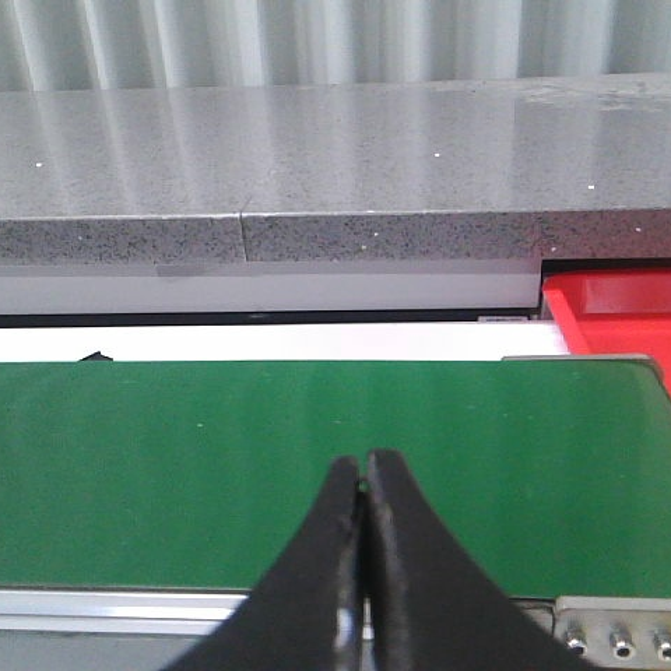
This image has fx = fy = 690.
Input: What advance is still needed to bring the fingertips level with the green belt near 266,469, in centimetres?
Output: About 15.1 cm, forward only.
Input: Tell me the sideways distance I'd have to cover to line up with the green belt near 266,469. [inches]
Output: Looks like 1.7 in left.
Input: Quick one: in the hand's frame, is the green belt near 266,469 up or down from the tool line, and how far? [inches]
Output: It's 3.5 in down.
